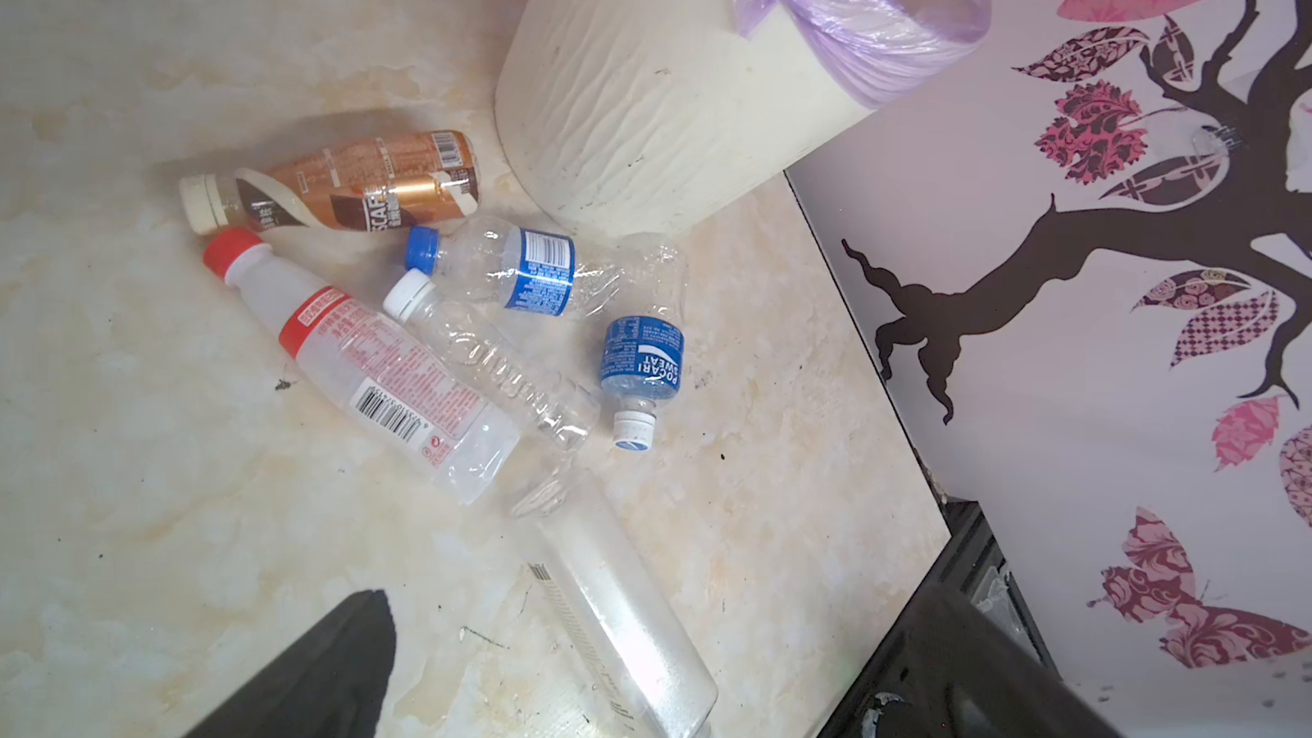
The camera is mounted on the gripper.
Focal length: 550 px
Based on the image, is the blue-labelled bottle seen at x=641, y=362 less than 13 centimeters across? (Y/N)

Y.

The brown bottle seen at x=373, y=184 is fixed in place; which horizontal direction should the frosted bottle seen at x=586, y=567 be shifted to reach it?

Left.

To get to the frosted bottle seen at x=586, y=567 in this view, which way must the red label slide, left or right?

Right.

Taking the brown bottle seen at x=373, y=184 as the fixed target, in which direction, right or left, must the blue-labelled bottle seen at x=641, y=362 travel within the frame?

Left.

